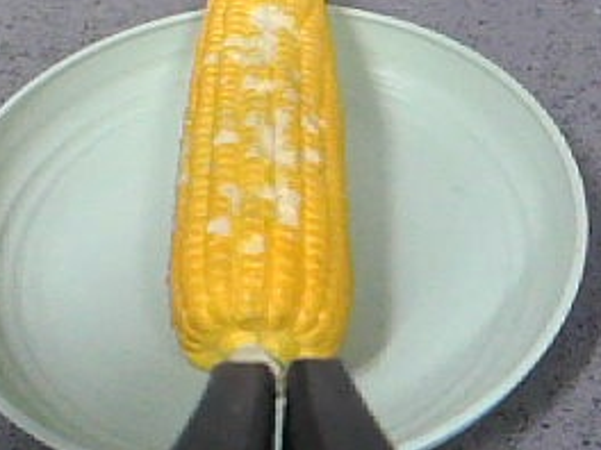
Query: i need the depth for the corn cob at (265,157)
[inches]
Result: 11.9in
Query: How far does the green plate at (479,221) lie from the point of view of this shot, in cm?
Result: 33.6cm
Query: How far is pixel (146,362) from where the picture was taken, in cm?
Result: 31.1cm
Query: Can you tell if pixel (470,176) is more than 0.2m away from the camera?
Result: yes
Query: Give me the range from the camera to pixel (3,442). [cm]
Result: 30.5cm
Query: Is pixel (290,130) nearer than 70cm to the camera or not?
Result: yes
